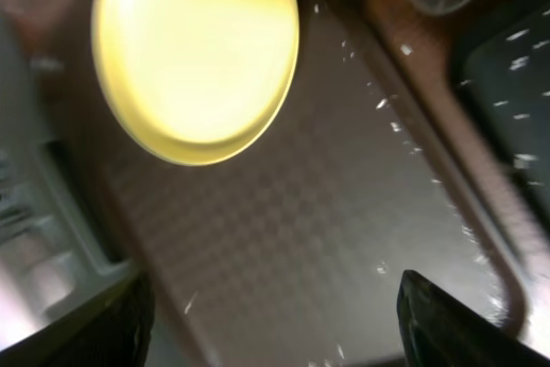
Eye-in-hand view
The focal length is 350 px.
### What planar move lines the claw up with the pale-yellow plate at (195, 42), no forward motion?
Left by 6.1 cm / up by 5.3 cm.

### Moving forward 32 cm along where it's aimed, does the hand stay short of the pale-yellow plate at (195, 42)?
No.

